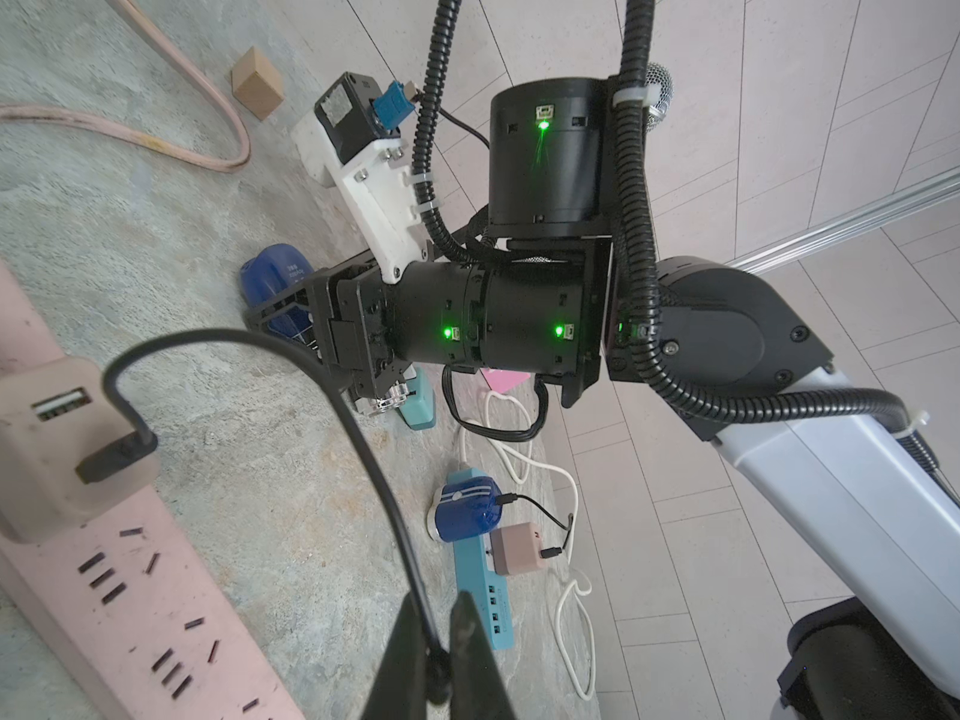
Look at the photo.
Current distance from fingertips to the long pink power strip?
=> 13.7 cm.
